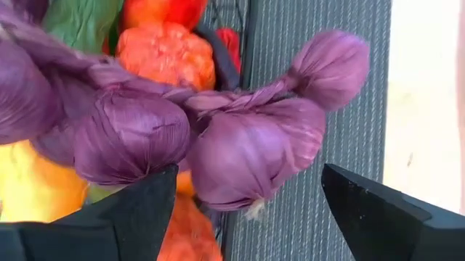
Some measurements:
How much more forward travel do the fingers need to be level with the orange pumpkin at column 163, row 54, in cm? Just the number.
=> 7.4
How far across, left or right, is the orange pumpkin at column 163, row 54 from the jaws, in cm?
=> left by 5.7
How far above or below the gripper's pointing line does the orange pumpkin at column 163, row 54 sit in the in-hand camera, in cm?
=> up by 4.9
